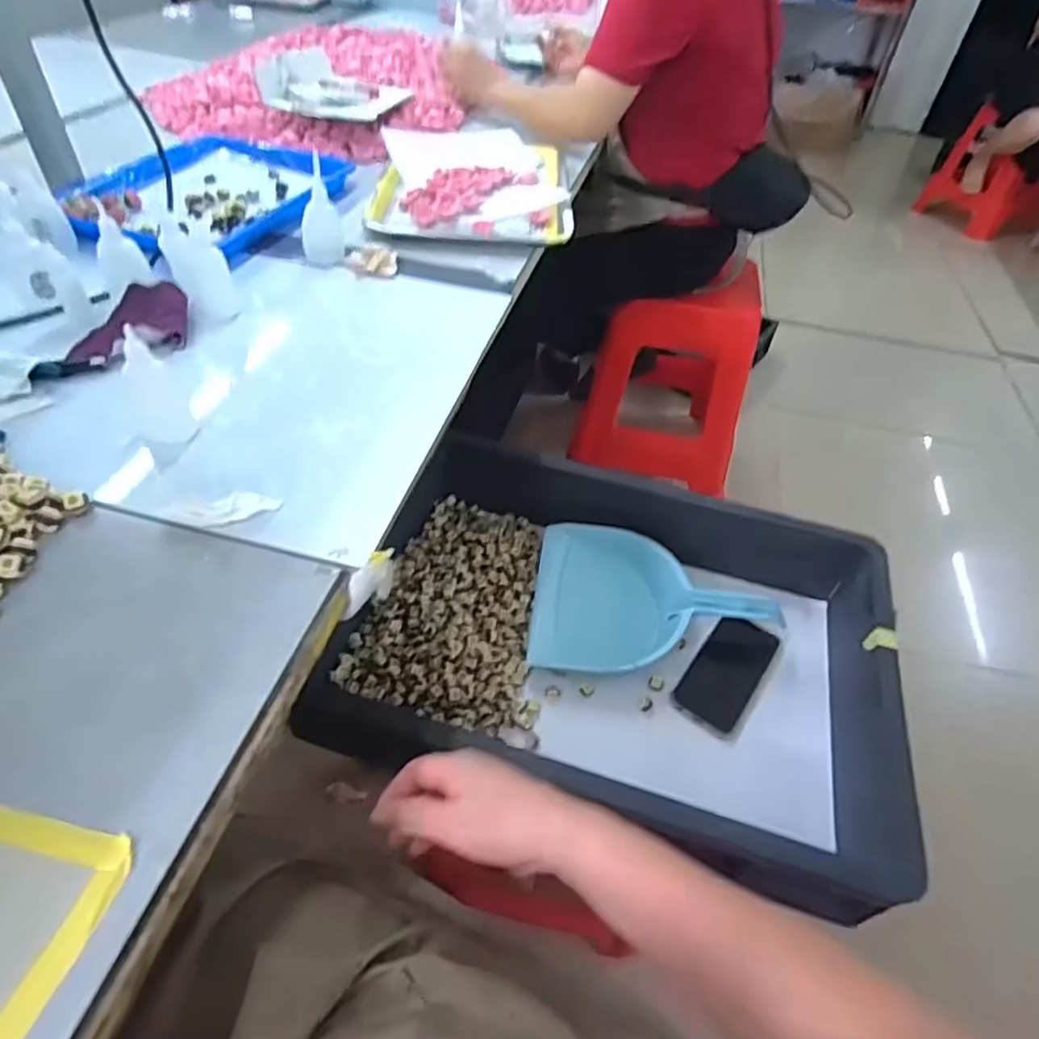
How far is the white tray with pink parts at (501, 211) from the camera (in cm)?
88.5
